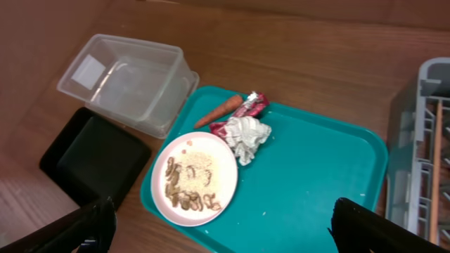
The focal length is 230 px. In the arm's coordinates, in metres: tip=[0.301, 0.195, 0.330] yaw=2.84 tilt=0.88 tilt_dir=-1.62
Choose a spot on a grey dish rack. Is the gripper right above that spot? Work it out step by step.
Grey dish rack: pixel (413, 117)
Going straight down, the gripper lands at: (278, 222)
Offset right in the picture ≈ 0.203 m
Offset up in the picture ≈ 0.136 m
Picture right, in the arm's axes = (cos(yaw), sin(yaw)) = (cos(2.84), sin(2.84)) = (-0.955, 0.297)
Picture up, in the arm's axes = (-sin(yaw), cos(yaw)) = (-0.297, -0.955)
Move = offset right × picture right + offset up × picture up = 0.203 × (-0.955, 0.297) + 0.136 × (-0.297, -0.955) = (-0.234, -0.070) m
New position = tip + move = (0.301, 0.195) + (-0.234, -0.070) = (0.067, 0.125) m
Distance to move = √((-0.234)² + (-0.070)²) = 0.244 m
Lined up (within 0.02 m)? 0.244 ≥ 0.02, so no
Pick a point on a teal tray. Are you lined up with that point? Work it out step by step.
Teal tray: pixel (318, 164)
Going straight down, the gripper lands at: (278, 222)
Offset right in the picture ≈ 0.078 m
Offset up in the picture ≈ 0.096 m
Picture right, in the arm's axes = (cos(yaw), sin(yaw)) = (cos(2.84), sin(2.84)) = (-0.955, 0.297)
Picture up, in the arm's axes = (-sin(yaw), cos(yaw)) = (-0.297, -0.955)
Move = offset right × picture right + offset up × picture up = 0.078 × (-0.955, 0.297) + 0.096 × (-0.297, -0.955) = (-0.103, -0.069) m
New position = tip + move = (0.301, 0.195) + (-0.103, -0.069) = (0.198, 0.126) m
Distance to move = √((-0.103)² + (-0.069)²) = 0.124 m
Lined up (within 0.02 m)? 0.124 ≥ 0.02, so no
